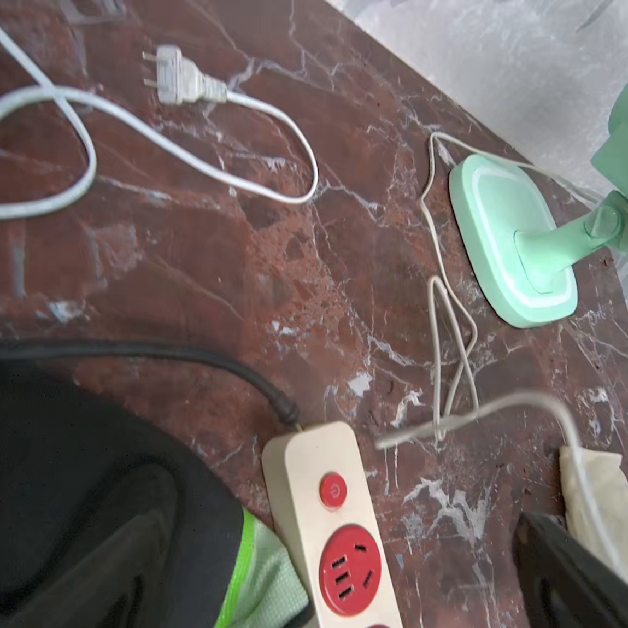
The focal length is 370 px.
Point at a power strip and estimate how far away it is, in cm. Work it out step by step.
Location: (320, 499)
Edges: (292, 558), (380, 536)
Apparent size = √((380 − 292)² + (558 − 536)²) = 91 px
Physical size ≈ 4.8 cm
Distance = focal length × physical size / apparent size = 370 × 4.8 / 91 = 19.5 cm
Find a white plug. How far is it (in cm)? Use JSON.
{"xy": [182, 83], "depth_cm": 22.9}
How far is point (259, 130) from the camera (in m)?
0.273
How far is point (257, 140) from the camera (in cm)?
27.0
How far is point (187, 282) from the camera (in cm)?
20.9
